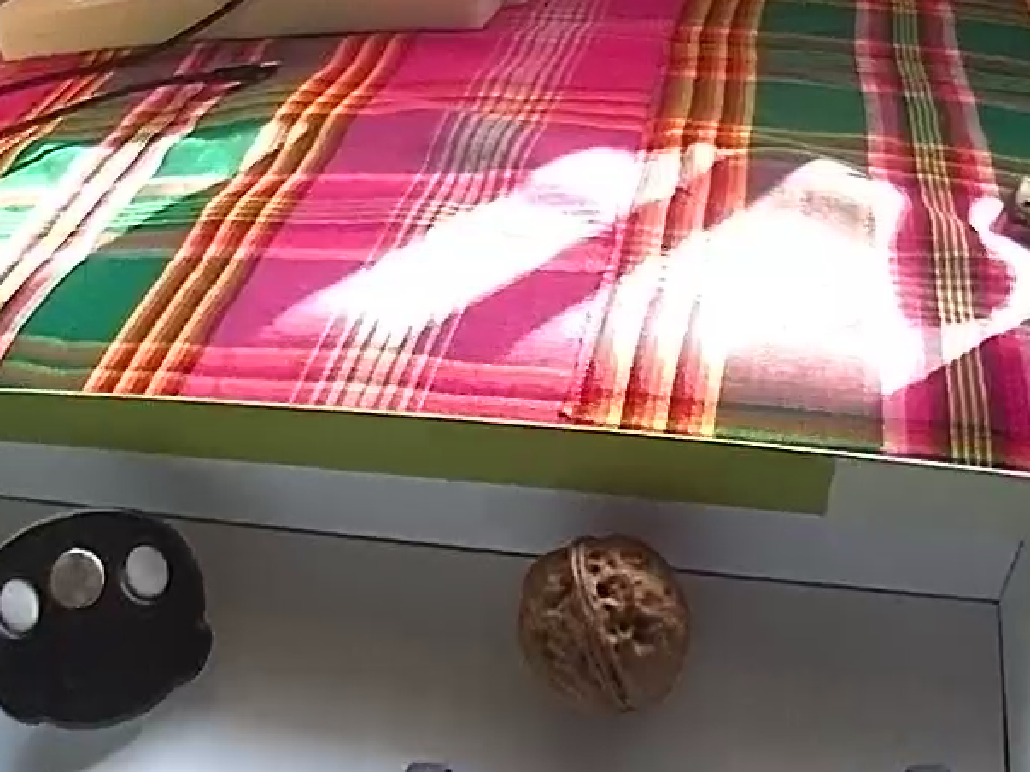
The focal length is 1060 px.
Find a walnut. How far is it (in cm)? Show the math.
Position in the image: (603, 622)
Endpoints: (603, 535), (603, 709)
Apparent span = 709 - 535 = 174 px
Real span ≈ 2.8 cm
Depth = focal length * real span / apparent span = 1060 * 2.8 / 174 = 17.1 cm
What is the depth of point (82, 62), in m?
0.382
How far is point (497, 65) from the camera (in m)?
0.342
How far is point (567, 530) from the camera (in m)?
0.194
